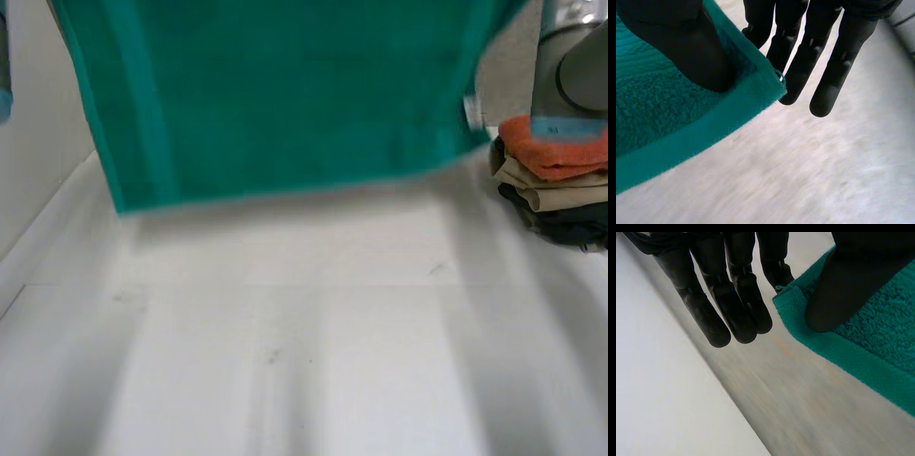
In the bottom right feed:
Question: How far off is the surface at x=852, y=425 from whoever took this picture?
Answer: 432 mm

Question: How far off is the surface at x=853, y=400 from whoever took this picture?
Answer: 439 mm

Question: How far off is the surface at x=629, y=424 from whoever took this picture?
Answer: 524 mm

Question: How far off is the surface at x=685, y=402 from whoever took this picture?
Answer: 573 mm

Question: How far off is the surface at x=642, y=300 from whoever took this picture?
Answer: 729 mm

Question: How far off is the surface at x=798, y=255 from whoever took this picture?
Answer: 597 mm

